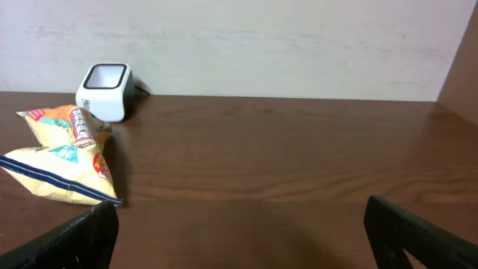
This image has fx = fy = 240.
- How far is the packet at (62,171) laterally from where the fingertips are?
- Left: 210 mm.
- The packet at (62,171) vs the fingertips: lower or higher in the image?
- Higher.
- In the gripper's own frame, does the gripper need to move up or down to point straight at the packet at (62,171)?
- Down.
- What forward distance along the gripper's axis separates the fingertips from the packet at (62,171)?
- Around 170 mm.
